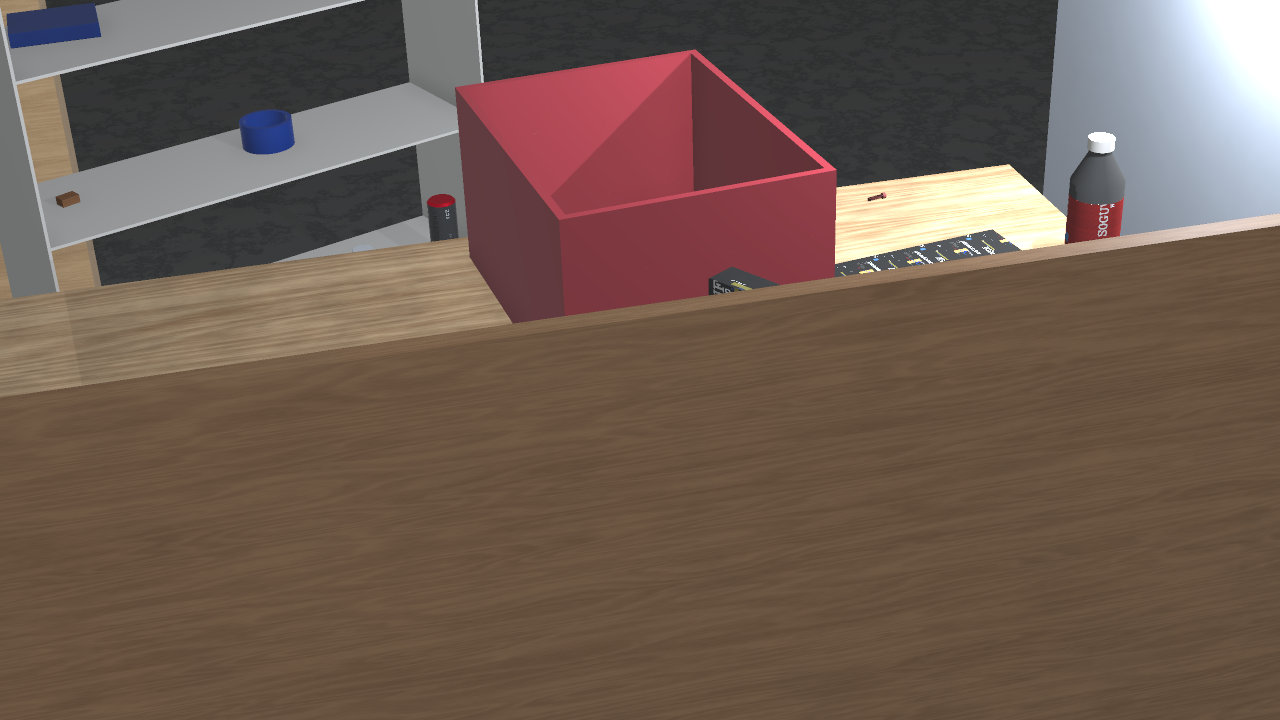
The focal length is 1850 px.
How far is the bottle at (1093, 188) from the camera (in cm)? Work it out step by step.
True span ~ 5.9 cm
Edge pixels: (1069, 186), (1123, 191)
Span in the image = sqrt((1123 - 1069)**2 + (191 - 186)**2) = 54 px
Depth = focal length * true span / span in the image = 1850 * 5.9 / 54 = 202.1 cm
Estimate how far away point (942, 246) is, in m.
2.198
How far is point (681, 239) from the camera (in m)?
1.876
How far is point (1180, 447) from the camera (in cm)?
151.0
